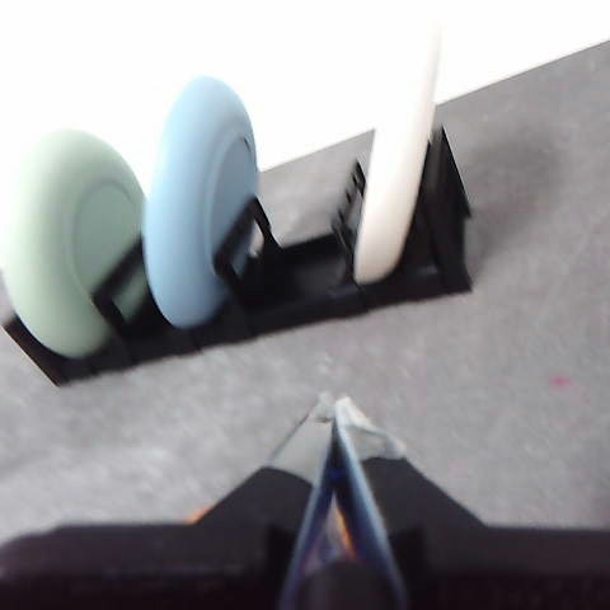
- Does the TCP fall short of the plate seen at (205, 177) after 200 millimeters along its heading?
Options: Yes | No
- Yes
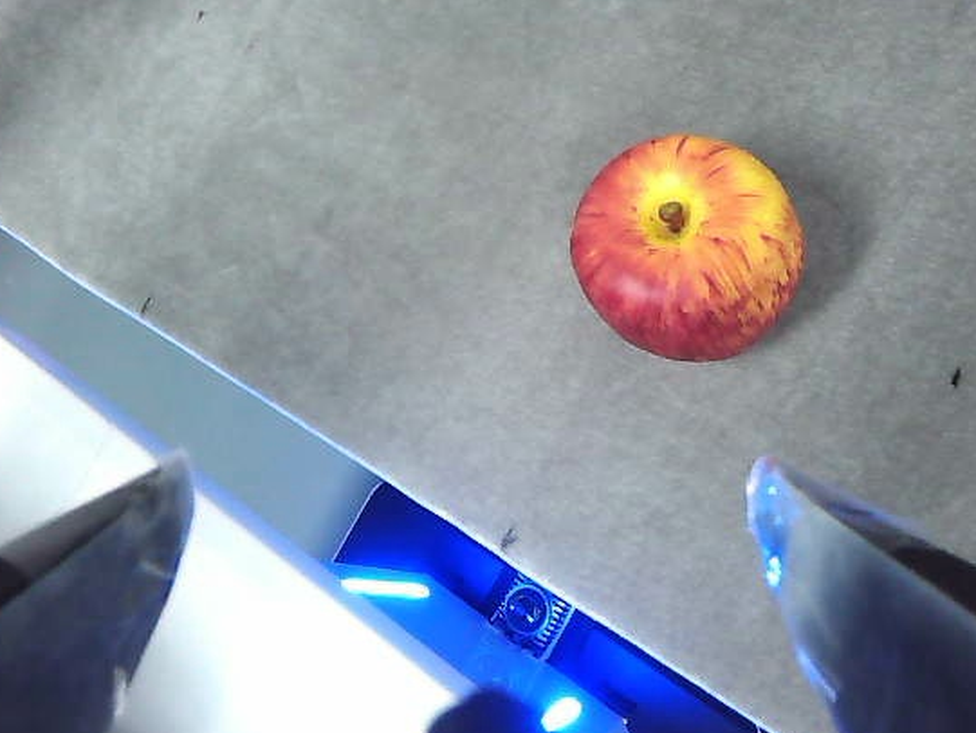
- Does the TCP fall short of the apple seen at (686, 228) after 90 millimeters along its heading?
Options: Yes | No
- Yes
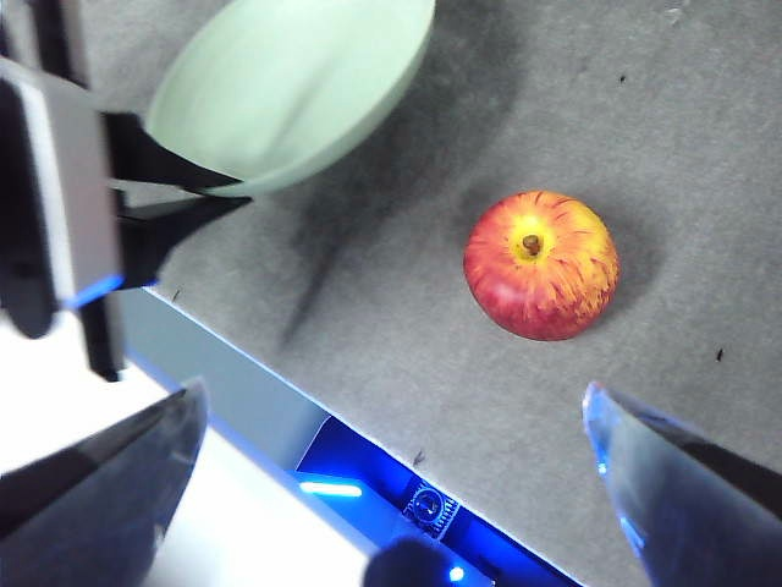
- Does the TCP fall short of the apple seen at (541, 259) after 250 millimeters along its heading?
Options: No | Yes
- No
